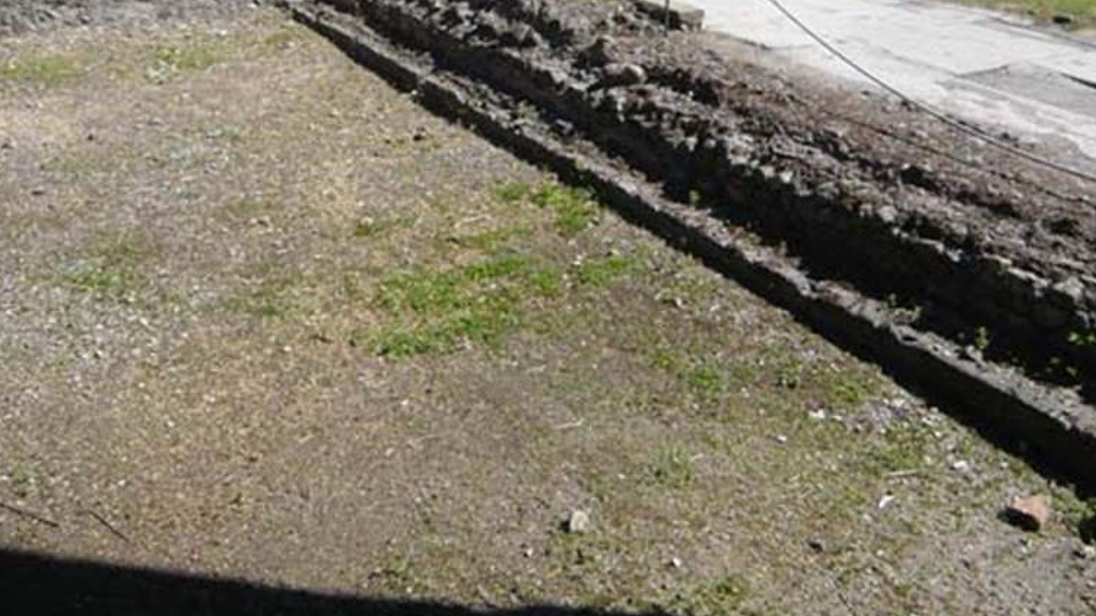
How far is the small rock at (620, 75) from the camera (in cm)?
722.3
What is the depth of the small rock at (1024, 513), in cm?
393.4
